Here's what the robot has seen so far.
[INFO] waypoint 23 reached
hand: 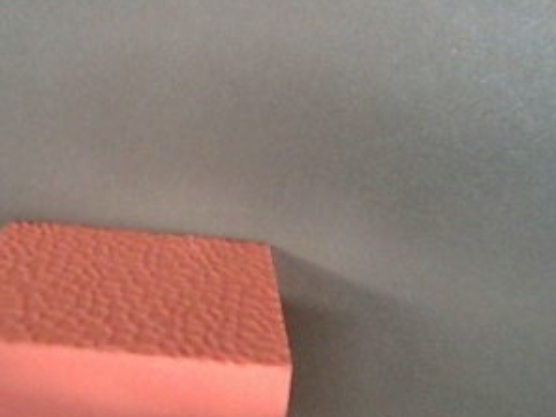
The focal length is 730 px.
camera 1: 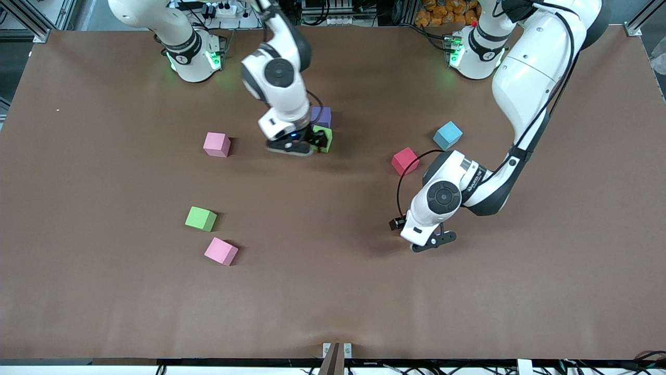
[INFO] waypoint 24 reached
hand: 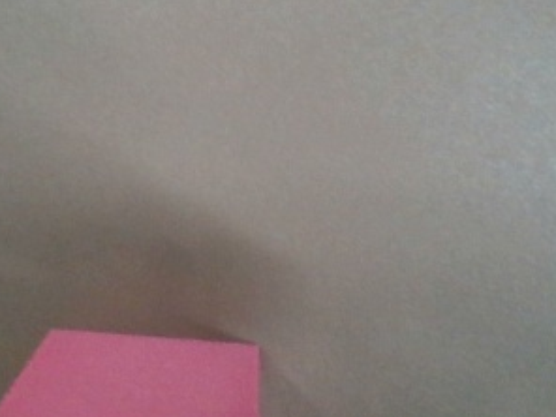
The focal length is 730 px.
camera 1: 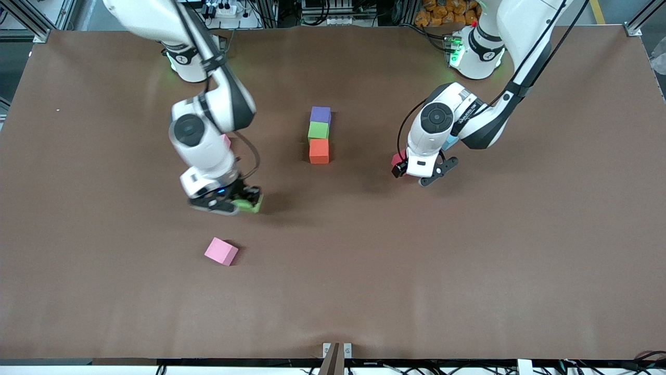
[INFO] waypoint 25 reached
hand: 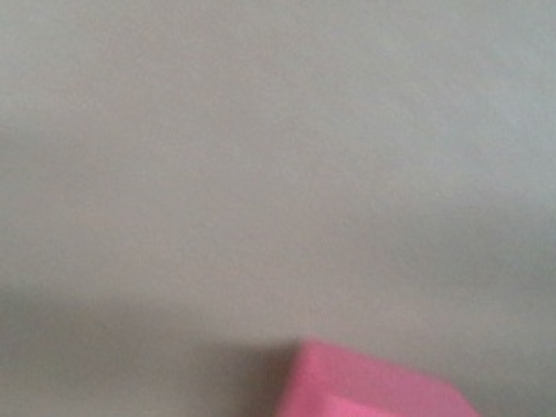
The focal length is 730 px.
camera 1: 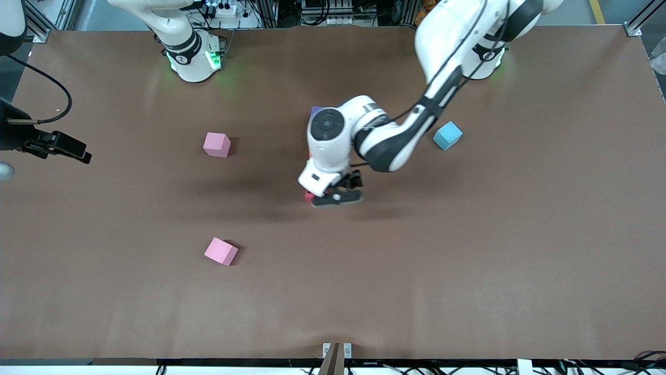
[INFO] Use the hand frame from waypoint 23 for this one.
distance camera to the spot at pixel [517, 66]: 0.162 meters
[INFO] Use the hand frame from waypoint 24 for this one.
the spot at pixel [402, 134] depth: 0.190 meters
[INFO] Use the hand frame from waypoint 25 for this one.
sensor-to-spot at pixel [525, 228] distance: 0.288 meters
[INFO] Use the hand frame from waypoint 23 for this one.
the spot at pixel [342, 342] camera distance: 0.176 meters
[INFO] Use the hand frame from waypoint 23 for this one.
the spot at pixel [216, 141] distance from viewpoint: 0.161 meters
